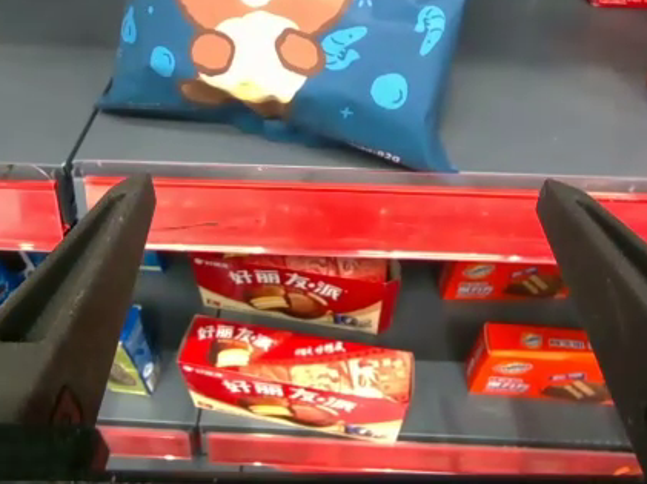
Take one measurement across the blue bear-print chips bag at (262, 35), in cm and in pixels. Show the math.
Actual span ≈ 15.4 cm
Edge pixels: (122, 24), (451, 51)
Span in the image = √((451 - 122)² + (51 - 24)²) = 330 px
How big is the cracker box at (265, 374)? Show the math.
Actual span ≈ 22.7 cm
Edge pixels: (178, 359), (410, 400)
Span in the image = √((410 - 178)² + (400 - 359)²) = 236 px
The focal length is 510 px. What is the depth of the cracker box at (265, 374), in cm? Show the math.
Distance = focal length × actual span / span in the image = 510 × 22.7 / 236 = 49.1 cm
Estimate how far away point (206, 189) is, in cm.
25.0
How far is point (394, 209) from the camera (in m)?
0.252
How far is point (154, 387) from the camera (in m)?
0.584
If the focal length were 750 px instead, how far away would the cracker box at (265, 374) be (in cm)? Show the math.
Distance = focal length × actual span / span in the image = 750 × 22.7 / 236 = 72.1 cm
